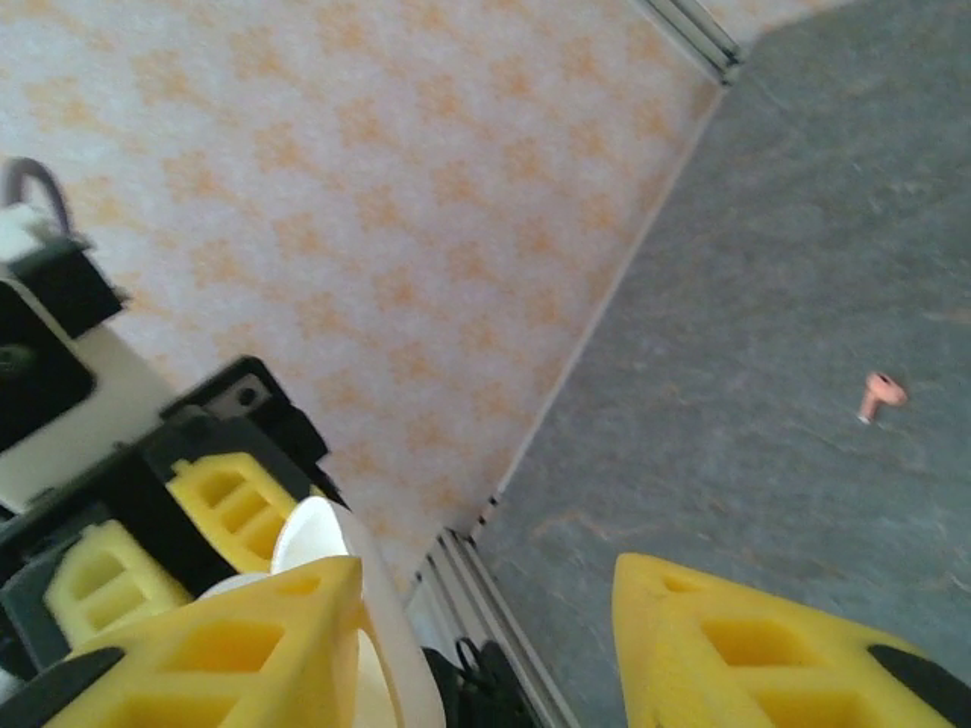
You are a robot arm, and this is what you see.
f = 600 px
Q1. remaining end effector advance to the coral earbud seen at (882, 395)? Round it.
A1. 26 centimeters.

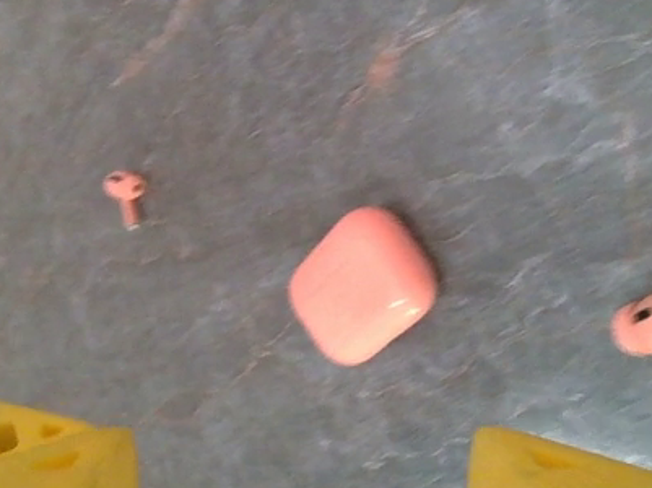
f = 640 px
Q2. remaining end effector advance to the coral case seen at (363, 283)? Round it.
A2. 12 centimeters.

